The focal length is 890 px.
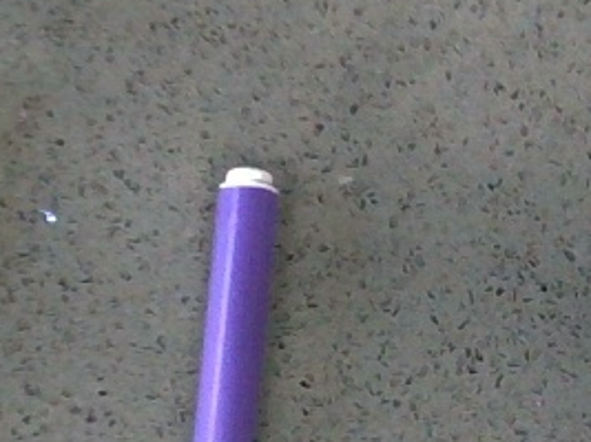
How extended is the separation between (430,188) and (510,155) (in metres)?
0.023

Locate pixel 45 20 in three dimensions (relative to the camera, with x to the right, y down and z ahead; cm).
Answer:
(-7.0, -5.6, 24.2)

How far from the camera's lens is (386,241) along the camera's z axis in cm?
24.1

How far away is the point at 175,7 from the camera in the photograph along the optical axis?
0.247 meters

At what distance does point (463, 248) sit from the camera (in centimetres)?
24.3

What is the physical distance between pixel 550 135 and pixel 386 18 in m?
0.054

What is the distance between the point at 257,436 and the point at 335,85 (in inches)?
3.83

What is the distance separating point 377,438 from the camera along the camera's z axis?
0.761ft

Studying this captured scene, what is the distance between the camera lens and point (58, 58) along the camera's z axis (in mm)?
240

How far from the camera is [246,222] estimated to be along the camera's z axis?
0.225 metres

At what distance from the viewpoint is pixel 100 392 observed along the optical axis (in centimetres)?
22.7

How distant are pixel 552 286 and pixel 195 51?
0.375ft

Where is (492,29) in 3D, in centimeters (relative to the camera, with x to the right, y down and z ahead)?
(5.3, -5.2, 25.5)

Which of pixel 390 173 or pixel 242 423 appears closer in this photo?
pixel 242 423

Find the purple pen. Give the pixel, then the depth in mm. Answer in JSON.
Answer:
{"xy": [233, 383], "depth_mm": 221}

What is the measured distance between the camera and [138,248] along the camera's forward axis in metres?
0.234

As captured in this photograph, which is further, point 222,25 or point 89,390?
point 222,25
